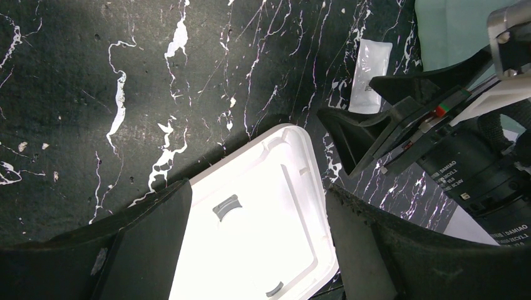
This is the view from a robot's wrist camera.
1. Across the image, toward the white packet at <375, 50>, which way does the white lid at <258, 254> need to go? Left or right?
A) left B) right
B
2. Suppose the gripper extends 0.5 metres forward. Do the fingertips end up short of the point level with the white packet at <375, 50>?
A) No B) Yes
A
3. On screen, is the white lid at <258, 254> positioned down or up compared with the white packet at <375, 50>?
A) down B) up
A
